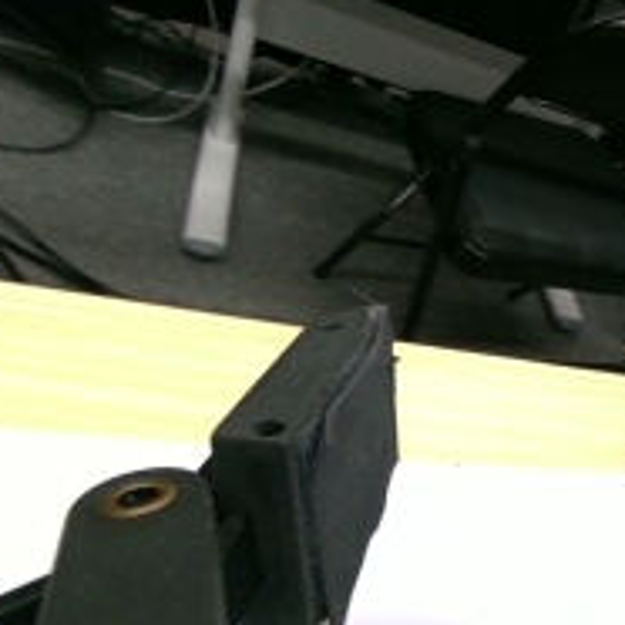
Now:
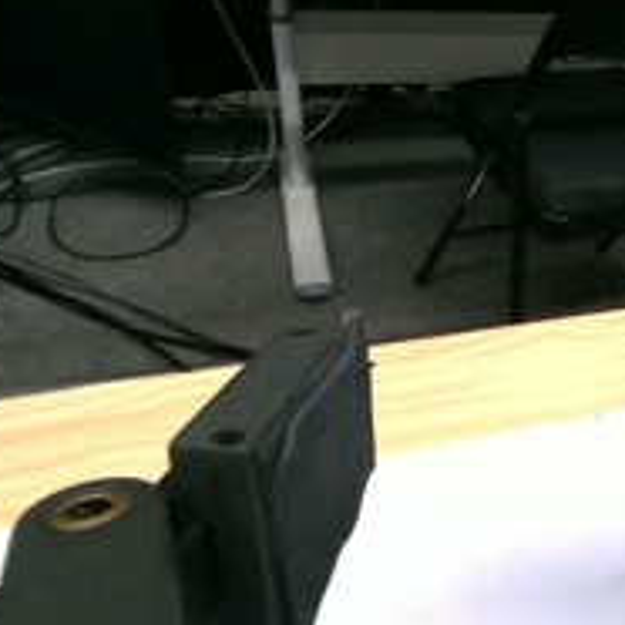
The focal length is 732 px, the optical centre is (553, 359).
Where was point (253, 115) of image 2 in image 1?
[196, 52]
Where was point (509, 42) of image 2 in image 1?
[477, 69]
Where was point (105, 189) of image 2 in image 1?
[2, 70]
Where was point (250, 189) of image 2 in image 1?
[167, 124]
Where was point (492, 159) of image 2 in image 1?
[429, 173]
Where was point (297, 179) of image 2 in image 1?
[222, 131]
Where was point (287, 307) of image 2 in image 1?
[168, 256]
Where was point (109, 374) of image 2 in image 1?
out of view
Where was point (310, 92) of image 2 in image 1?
[265, 50]
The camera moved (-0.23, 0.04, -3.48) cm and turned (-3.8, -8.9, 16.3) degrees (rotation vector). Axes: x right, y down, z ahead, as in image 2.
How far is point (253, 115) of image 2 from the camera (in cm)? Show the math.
Match in image 1: (196, 52)
Lens distortion: small
Corrected for the turn = (196, 52) rotated by (3.8, 8.9, -16.3) degrees = (246, 111)
Shift in x = 246 − 253 = -7 px, too small to triangulate
Estimated depth ≈ 176.4 cm
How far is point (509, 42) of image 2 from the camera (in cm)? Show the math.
Match in image 1: (477, 69)
Lens distortion: small
Corrected for the turn = (477, 69) rotated by (3.8, 8.9, -16.3) degrees = (503, 34)
Shift in y = 34 − 42 = -8 px, too small to triangulate
Estimated depth ≈ 153.6 cm
